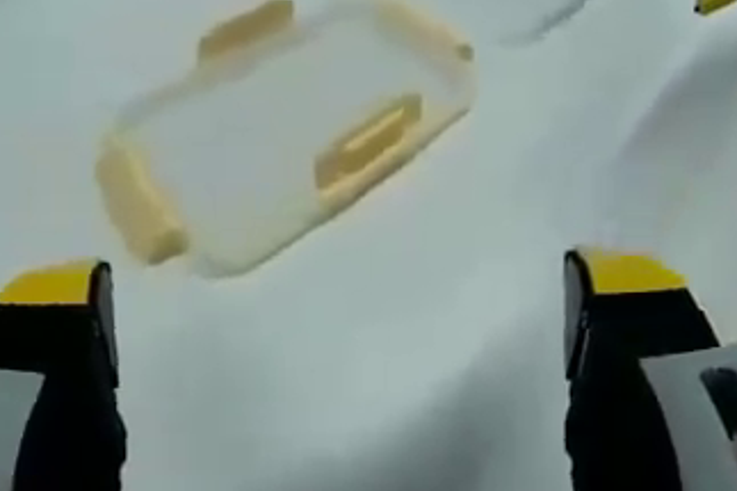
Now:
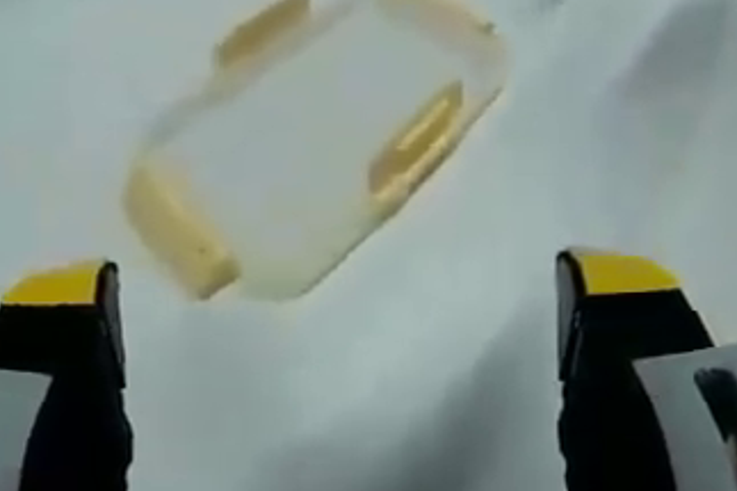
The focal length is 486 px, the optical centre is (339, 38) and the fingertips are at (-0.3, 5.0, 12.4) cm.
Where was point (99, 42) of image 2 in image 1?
[98, 28]
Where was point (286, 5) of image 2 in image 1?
[269, 10]
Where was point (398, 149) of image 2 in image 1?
[344, 150]
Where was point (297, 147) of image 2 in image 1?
[261, 141]
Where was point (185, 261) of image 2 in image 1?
[140, 231]
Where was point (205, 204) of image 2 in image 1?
[167, 184]
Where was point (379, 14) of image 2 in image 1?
[371, 27]
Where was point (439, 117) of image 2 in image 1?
[391, 125]
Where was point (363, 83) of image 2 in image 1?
[334, 89]
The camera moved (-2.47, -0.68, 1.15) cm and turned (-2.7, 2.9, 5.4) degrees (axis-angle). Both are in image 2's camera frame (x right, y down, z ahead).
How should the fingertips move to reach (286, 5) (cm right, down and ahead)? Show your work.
Match in image 1: (269, 10)
Lens distortion: small
Without the rotation = (269, 10) rotated by (2.7, -2.9, -5.4) degrees = (240, -5)
Shift in x = 240 − 286 = -46 px
Pixels from centre = 240 − 339 = -99 px
Depth = (focal length × move right − pixels from centre × move ahead) / shift = (486 × (-2.47) − (-99) × 1.15) / (-46) = (-1200.42 − (-113.85)) / (-46) = -1086.57 / (-46) = 23.6 cm
Right of the camera = (x − centre x) × depth / focal length = (286 − 339) × 23.6 / 486 = -2.6 cm
Down from the camera = (y − centre y) × depth / focal length = (5 − 38) × 23.6 / 486 = -1.6 cm
Offset = (right, down, depth) − fingertips = (-2.6, -1.6, 23.6) − (-0.3, 5.0, 12.4) = (-2.3, -6.6, 11.2) cm
Between the fingers? no
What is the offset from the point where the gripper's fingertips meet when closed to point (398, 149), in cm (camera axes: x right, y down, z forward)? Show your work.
Match in image 1: (344, 150)
Lens distortion: small
Without the rotation = (344, 150) rotated by (2.7, -2.9, -5.4) degrees = (329, 126)
Shift in x = 329 − 398 = -69 px
Pixels from centre = 329 − 339 = -10 px
Depth = (focal length × move right − pixels from centre × move ahead) / shift = (486 × (-2.47) − (-10) × 1.15) / (-69) = (-1200.42 − (-11.5)) / (-69) = -1188.92 / (-69) = 17.2 cm
Right of the camera = (x − centre x) × depth / focal length = (398 − 339) × 17.2 / 486 = 2.1 cm
Down from the camera = (y − centre y) × depth / focal length = (149 − 38) × 17.2 / 486 = 3.9 cm
Offset = (right, down, depth) − fingertips = (2.1, 3.9, 17.2) − (-0.3, 5.0, 12.4) = (2.4, -1.1, 4.8) cm
Between the fingers? no
